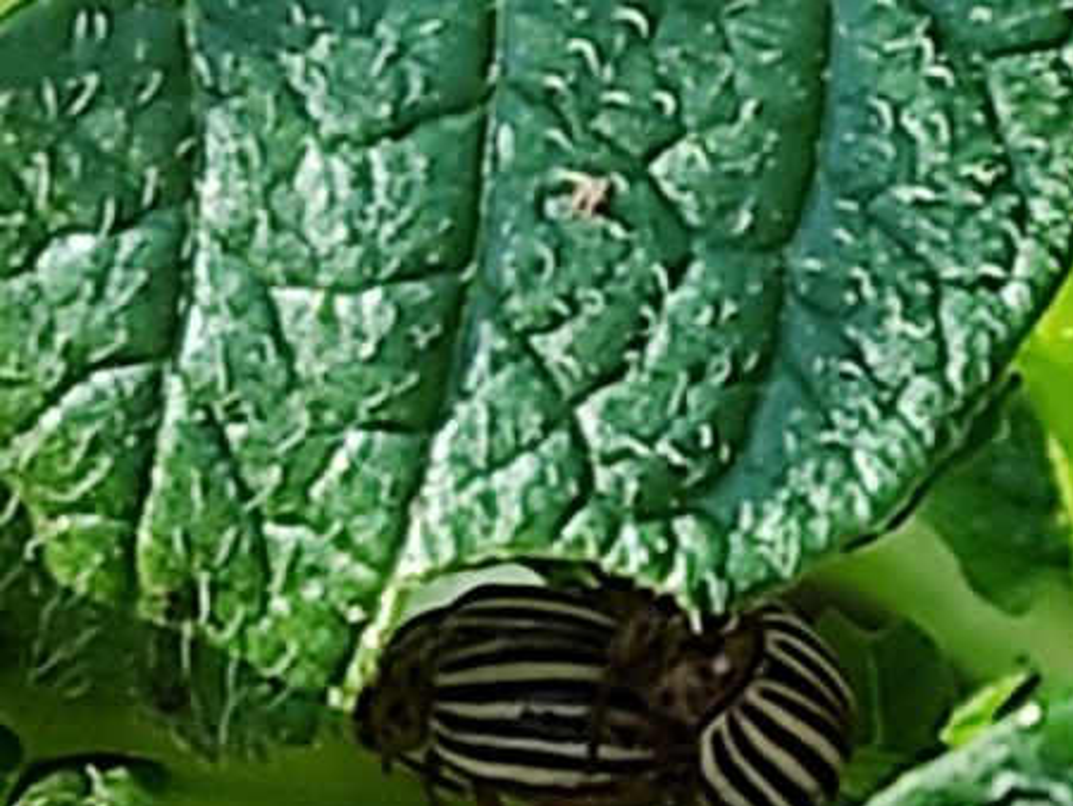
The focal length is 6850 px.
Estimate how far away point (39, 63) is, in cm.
18.7
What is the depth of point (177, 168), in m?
0.186
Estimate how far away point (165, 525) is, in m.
0.184
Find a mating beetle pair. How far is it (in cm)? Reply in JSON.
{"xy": [609, 709], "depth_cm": 21.9}
